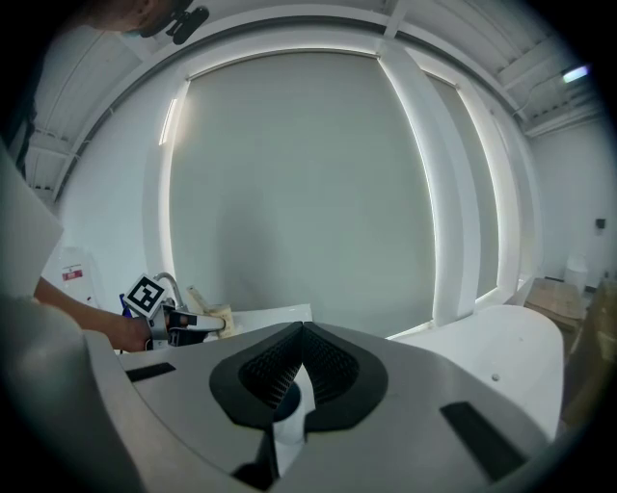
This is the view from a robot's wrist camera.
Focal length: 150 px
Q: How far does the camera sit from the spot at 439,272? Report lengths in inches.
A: Roughly 26.5 in.
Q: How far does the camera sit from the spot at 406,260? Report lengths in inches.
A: Roughly 26.9 in.
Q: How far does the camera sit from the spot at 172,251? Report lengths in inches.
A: Roughly 24.3 in.
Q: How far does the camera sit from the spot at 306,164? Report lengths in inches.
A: Roughly 24.8 in.
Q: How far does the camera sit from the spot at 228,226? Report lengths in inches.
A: Roughly 24.7 in.
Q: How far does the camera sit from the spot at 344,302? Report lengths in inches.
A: Roughly 26.6 in.
